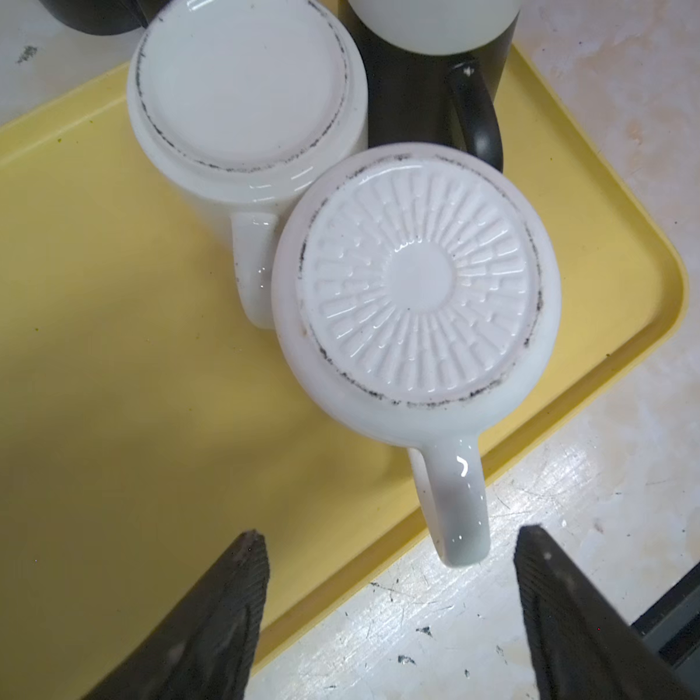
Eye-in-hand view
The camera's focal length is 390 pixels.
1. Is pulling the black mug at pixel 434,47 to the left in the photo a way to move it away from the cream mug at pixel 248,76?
no
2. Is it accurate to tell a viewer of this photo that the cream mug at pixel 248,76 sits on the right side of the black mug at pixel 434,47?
no
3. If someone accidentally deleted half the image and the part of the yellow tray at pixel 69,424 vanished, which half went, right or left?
left
